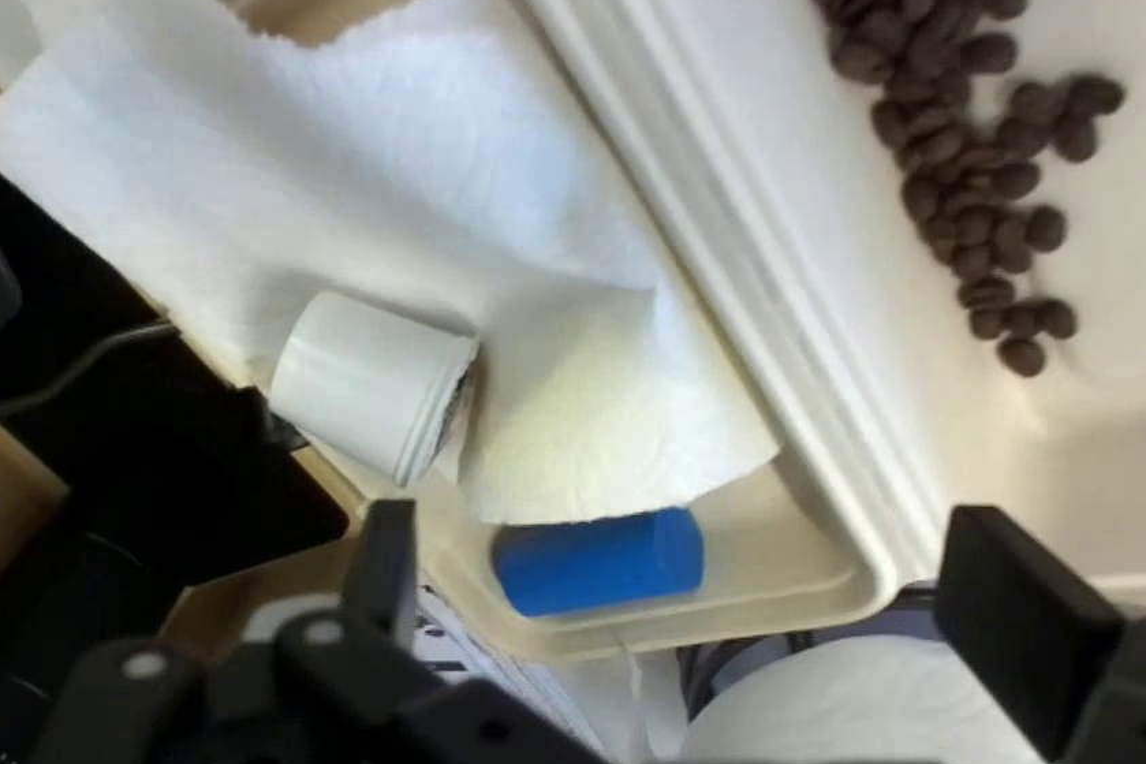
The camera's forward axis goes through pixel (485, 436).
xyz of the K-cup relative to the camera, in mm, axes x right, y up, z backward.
(-26, 10, -216)
